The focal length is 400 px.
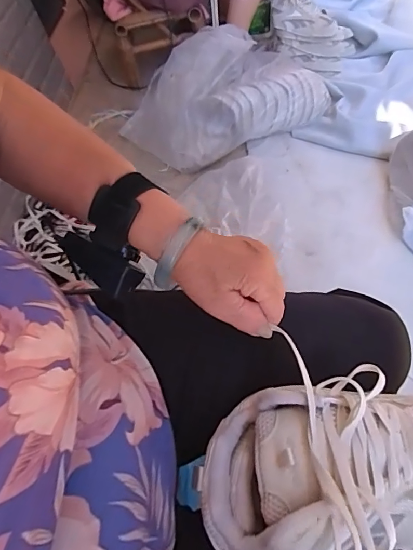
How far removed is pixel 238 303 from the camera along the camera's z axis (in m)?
0.318

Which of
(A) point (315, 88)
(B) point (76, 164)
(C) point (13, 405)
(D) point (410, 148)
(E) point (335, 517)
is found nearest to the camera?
(C) point (13, 405)

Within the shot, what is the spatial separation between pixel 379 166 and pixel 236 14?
0.785m

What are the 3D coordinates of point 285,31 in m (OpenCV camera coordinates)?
(0.260, -0.794, 1.158)

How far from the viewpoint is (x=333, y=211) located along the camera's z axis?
37.43 inches

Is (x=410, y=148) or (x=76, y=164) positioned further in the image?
(x=410, y=148)

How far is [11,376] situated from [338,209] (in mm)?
877

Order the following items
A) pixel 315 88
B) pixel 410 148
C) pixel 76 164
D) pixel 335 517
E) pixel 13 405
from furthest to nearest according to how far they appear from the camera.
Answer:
pixel 315 88 > pixel 410 148 > pixel 76 164 > pixel 335 517 > pixel 13 405

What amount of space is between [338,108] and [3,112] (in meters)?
1.001

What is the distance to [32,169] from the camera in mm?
322

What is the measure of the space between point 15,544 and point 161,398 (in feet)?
0.539

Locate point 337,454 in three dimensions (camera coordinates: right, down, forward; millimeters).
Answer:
(96, 122, 301)

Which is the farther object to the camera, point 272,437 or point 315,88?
point 315,88

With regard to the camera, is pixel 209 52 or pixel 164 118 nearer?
pixel 209 52

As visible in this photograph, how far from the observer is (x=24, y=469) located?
0.720ft

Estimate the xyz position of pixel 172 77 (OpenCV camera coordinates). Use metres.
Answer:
(-0.089, -0.552, 1.046)

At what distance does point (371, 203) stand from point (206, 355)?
27.63 inches

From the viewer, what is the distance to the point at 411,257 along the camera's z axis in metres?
0.862

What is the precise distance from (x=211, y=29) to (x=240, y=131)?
11.36 inches

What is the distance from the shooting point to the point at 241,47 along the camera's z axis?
1.046 metres

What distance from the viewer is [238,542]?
317mm

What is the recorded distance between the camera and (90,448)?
0.950 ft

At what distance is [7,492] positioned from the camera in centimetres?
21.2
